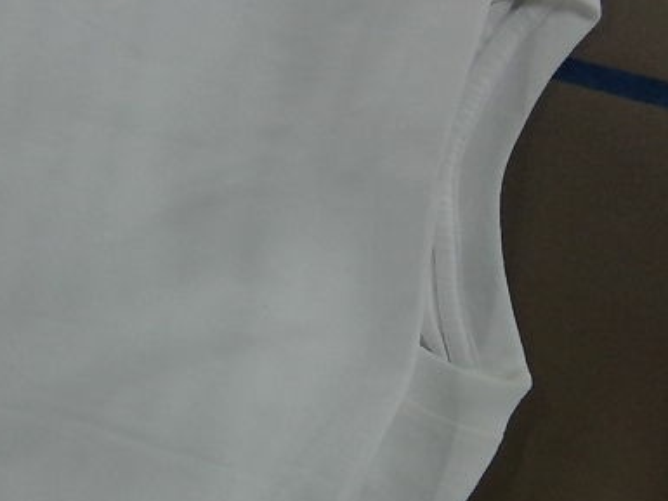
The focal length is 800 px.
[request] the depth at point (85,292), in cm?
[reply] The depth of point (85,292) is 33.5 centimetres.
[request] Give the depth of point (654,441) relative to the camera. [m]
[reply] Point (654,441) appears at a camera distance of 0.292 metres.
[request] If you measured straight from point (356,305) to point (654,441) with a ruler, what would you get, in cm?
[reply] The actual distance between point (356,305) and point (654,441) is close to 12.1 centimetres.
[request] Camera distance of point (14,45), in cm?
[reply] Point (14,45) lies at roughly 35.5 centimetres from the camera.
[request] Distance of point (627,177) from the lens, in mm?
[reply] In this image, the depth of point (627,177) is roughly 305 millimetres.
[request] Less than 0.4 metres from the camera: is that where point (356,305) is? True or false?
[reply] true
